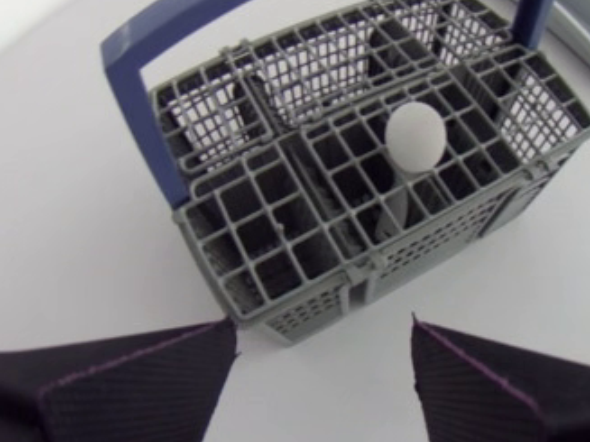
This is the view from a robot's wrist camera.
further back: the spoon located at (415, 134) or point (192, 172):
point (192, 172)
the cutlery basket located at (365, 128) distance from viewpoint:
7.5 inches
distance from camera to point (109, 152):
14.1 inches
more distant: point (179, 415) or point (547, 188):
point (547, 188)
